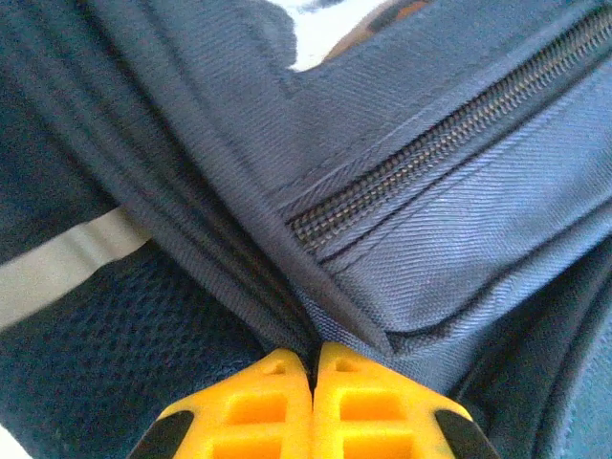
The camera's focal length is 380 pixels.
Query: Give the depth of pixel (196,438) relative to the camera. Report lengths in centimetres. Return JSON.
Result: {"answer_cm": 5.6}
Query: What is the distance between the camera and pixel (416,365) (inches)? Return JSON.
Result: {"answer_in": 4.4}
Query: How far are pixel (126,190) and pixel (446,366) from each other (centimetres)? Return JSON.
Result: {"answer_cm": 10.6}
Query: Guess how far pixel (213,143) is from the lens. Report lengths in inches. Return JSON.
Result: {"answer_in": 3.3}
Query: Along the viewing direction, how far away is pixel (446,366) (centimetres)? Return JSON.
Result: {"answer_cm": 12.0}
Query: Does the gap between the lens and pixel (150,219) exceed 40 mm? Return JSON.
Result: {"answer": true}
